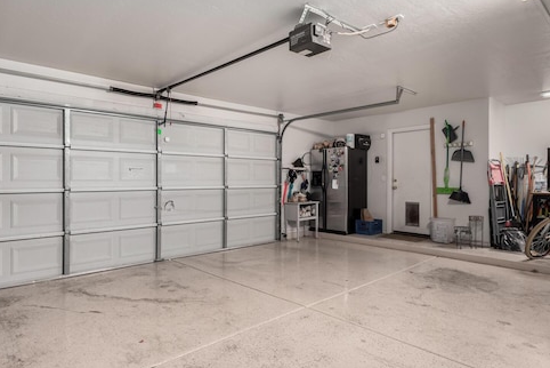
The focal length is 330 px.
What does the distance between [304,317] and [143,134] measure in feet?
11.5

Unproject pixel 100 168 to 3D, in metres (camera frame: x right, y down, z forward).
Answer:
(-2.40, -0.22, 4.50)

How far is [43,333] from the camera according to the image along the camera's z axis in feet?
8.84

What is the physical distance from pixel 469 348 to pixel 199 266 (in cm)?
340

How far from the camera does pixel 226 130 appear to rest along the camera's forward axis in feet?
19.1

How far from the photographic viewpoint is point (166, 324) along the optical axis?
2.88 m

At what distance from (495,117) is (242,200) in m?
4.75

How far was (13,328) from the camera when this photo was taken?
277cm

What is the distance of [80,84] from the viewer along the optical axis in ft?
14.0

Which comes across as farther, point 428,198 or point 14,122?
point 428,198

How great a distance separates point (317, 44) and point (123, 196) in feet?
11.6

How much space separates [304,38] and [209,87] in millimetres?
2685

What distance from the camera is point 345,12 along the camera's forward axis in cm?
272

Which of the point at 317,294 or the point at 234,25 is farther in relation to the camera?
the point at 317,294

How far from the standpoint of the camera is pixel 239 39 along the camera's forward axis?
3263 mm

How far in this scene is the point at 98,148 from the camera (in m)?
4.45

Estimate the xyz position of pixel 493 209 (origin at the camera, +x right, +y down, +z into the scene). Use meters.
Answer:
(3.64, 0.42, 5.61)

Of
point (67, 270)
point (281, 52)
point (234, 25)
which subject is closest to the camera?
point (234, 25)

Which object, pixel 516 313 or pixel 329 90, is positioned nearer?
pixel 516 313

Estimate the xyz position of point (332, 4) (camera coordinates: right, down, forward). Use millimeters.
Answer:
(451, -1418, 2580)

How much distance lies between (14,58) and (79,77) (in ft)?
2.32

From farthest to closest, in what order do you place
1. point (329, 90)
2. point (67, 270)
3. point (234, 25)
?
point (329, 90) → point (67, 270) → point (234, 25)

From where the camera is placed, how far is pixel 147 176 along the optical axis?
195 inches
